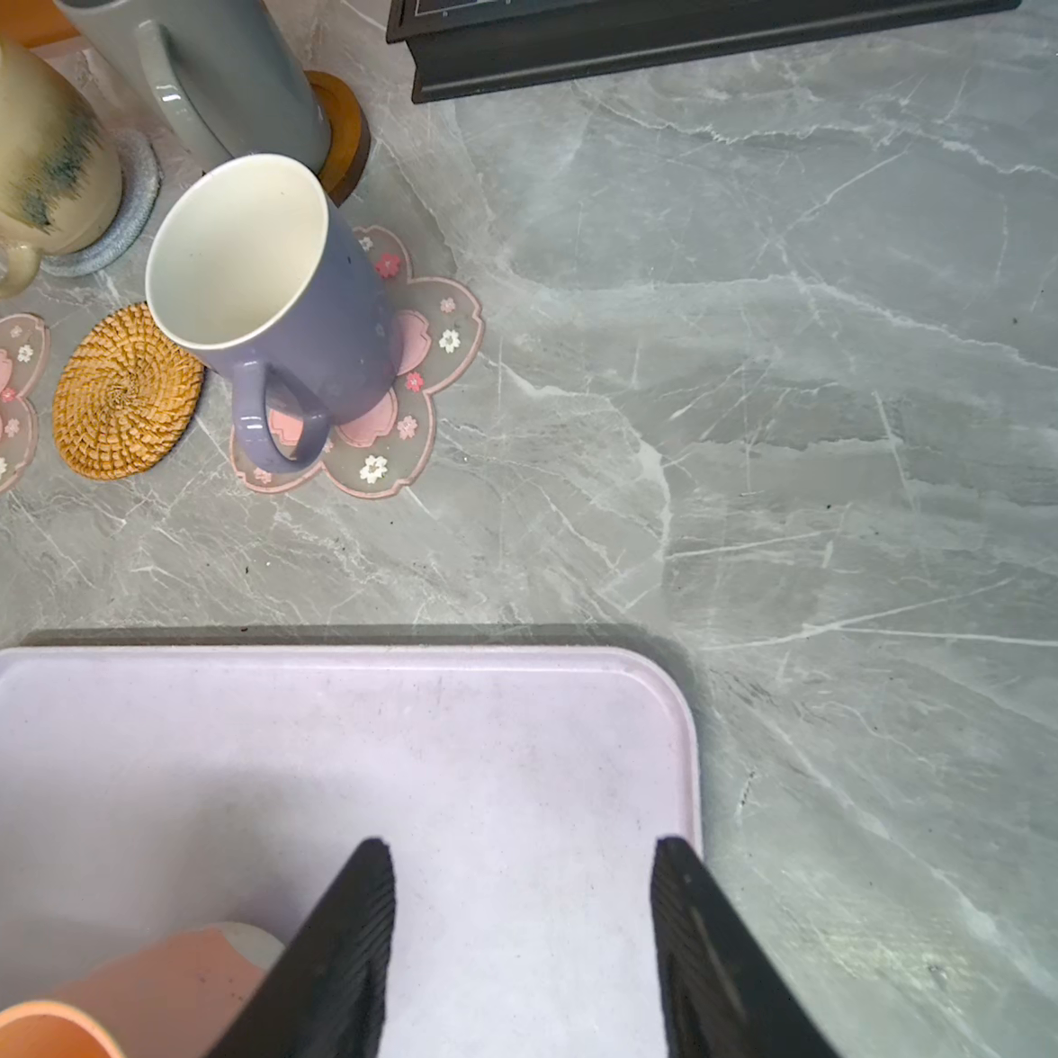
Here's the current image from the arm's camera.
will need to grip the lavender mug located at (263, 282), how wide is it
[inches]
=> Approximately 3.1in.
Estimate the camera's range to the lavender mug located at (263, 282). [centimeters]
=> Approximately 30.2cm.
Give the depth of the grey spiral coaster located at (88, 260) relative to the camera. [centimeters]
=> Approximately 39.6cm.
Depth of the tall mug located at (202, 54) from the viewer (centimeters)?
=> Approximately 28.2cm.
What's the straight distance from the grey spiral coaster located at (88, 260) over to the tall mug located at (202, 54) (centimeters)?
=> Approximately 18.2cm.
